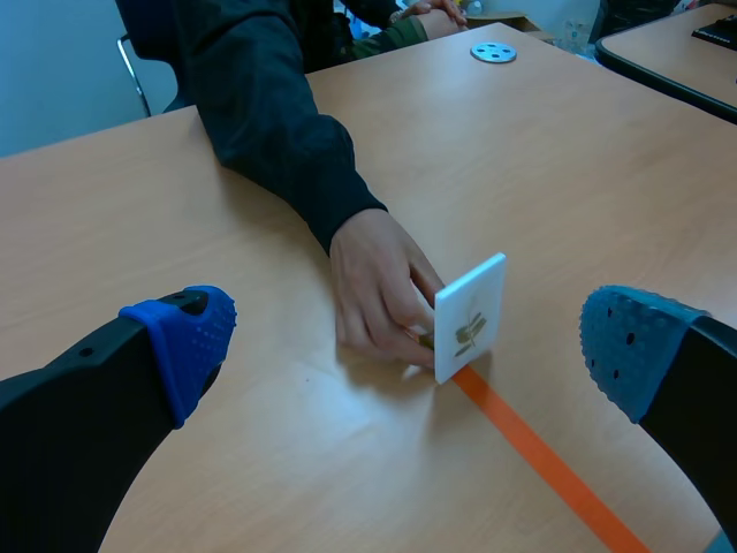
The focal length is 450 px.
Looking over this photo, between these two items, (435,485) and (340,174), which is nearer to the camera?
(435,485)

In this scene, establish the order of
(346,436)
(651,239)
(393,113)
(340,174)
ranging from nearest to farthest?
(346,436) → (340,174) → (651,239) → (393,113)

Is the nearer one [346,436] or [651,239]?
[346,436]

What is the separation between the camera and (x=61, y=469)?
6.4 centimetres

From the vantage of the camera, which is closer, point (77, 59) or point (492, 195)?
point (492, 195)

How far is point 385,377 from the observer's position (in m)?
0.339

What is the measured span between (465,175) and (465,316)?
10.00 inches

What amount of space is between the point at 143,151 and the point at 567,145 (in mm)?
500

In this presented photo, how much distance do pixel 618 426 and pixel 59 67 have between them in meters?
1.124

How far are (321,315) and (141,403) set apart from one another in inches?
11.53

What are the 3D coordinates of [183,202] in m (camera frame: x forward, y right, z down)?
(0.456, -0.191, -0.085)

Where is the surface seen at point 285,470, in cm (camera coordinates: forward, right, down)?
(29.2, -5.7, 12.0)

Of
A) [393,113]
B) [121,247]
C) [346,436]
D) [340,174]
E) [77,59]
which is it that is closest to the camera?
[346,436]

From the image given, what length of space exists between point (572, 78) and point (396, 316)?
55.8 cm

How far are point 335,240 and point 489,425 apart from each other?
0.600ft

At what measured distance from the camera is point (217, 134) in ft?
1.527

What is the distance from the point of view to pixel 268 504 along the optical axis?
279mm

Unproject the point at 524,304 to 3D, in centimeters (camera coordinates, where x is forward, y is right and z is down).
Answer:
(38.8, 13.0, 1.6)

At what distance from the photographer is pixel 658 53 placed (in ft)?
2.432

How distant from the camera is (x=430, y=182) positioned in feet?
1.612

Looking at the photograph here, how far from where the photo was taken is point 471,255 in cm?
42.2

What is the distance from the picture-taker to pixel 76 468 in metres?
0.067

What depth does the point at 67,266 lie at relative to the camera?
1.302ft
